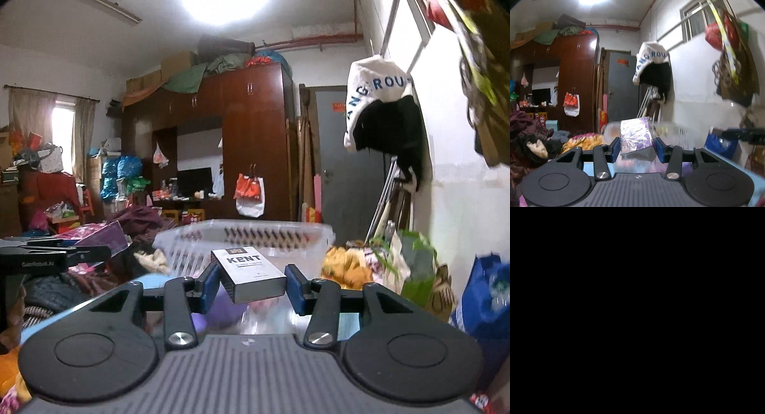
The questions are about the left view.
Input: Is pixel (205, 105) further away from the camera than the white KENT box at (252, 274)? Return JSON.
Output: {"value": true}
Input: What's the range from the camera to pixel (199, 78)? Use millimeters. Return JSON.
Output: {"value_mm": 2670}
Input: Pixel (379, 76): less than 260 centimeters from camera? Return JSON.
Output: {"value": true}
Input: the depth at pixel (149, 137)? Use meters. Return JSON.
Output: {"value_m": 3.131}
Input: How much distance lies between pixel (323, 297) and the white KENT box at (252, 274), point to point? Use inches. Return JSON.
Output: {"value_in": 2.2}
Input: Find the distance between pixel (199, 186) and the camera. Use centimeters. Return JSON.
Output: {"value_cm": 315.4}
